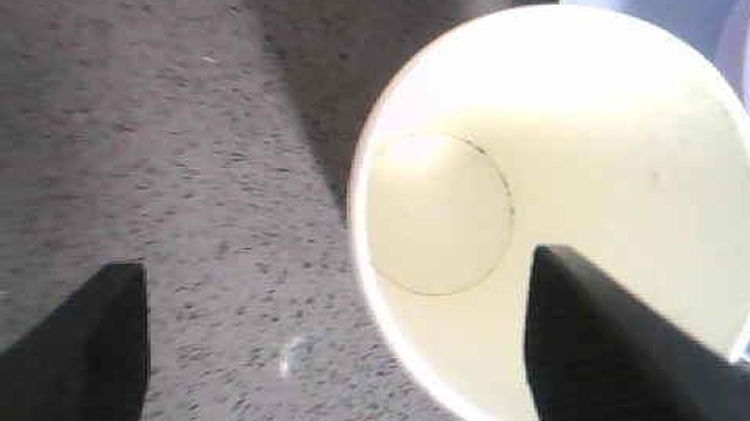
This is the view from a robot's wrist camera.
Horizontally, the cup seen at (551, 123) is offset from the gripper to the right.
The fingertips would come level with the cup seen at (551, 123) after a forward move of 9.6 centimetres.
